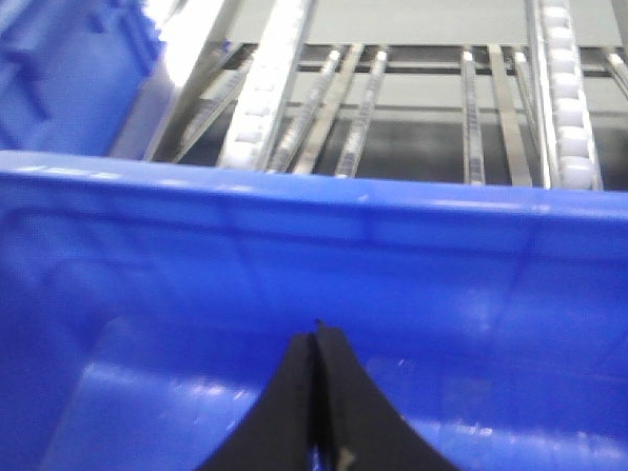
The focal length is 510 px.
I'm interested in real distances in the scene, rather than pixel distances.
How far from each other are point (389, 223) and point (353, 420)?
15.4 centimetres

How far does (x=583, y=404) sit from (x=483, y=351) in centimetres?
6.2

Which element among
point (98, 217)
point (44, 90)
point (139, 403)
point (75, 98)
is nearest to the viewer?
point (98, 217)

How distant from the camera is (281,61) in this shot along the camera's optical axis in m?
0.53

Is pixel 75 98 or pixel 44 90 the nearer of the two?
pixel 44 90

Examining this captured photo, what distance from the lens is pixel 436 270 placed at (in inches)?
9.91

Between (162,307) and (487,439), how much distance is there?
216mm

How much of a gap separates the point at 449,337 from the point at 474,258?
86mm

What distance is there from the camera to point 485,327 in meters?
0.29

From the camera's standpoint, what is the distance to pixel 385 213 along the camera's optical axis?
0.22 metres

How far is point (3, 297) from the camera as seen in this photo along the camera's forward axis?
0.28 metres

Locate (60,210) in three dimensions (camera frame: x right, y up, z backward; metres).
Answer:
(-0.132, 0.013, -0.270)

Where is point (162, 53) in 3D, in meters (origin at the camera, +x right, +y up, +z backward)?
(-0.164, 0.198, -0.560)

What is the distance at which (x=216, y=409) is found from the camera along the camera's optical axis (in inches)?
12.86

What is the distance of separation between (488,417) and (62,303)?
0.27m

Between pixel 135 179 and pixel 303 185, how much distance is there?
80mm

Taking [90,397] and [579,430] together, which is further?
[90,397]

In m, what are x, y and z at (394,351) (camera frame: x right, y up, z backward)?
(0.051, -0.074, -0.330)

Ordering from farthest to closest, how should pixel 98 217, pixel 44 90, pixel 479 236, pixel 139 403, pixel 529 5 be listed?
pixel 529 5, pixel 44 90, pixel 139 403, pixel 98 217, pixel 479 236

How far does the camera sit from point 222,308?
0.33 metres

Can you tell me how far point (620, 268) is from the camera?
22.3 cm

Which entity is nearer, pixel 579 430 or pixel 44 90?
pixel 579 430

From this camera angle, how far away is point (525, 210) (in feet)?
0.68
